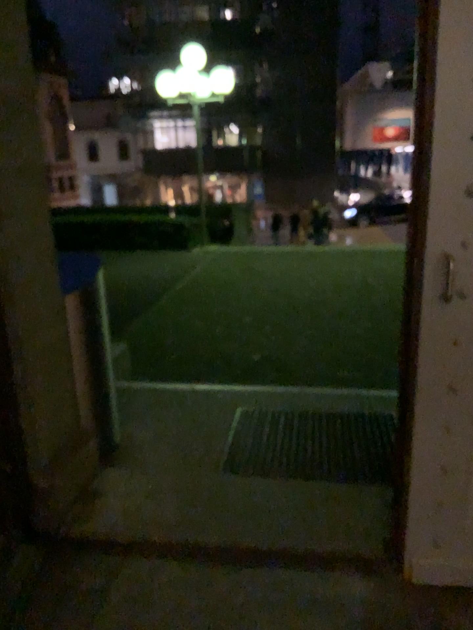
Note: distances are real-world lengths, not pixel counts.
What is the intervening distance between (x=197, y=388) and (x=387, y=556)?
1988 millimetres

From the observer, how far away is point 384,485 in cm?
248

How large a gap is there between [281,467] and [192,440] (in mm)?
572

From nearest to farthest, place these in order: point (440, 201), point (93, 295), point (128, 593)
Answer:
point (440, 201) → point (128, 593) → point (93, 295)

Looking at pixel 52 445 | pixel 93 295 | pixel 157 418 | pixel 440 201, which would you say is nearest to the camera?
pixel 440 201

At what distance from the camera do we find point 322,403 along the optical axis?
337cm

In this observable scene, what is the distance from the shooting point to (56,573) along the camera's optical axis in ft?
6.59

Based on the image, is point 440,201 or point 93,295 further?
point 93,295

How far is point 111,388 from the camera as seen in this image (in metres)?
2.91

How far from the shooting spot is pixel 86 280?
2520 mm

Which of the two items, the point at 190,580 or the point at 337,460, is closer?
the point at 190,580

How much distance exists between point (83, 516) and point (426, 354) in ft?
5.19

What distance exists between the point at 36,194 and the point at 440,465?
1778mm

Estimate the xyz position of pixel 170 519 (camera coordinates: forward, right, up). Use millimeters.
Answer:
(2270, -278, -897)

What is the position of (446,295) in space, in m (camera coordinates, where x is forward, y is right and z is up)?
(1.61, 0.63, 0.04)

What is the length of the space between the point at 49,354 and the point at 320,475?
4.48 feet

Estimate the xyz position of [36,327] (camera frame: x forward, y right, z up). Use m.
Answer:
(2.17, -0.81, -0.08)

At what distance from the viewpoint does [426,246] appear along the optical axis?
1640 mm

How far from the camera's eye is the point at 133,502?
238 centimetres

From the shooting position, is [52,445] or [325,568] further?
[52,445]

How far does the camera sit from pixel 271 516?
226 centimetres

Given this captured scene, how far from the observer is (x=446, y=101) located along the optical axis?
59.3 inches

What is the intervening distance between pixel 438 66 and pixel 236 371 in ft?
12.0
